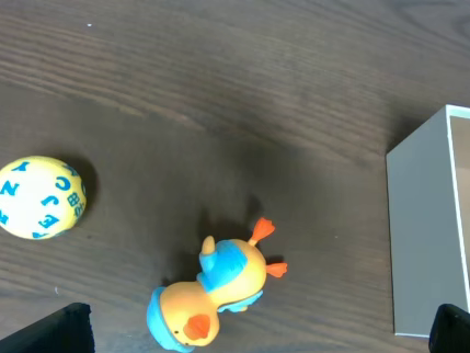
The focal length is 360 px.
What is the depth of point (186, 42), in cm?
39.0
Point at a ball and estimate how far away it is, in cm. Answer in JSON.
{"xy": [36, 198], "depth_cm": 25.3}
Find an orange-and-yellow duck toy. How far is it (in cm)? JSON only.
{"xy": [186, 303], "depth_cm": 26.0}
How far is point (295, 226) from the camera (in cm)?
34.6
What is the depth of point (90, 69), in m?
0.36
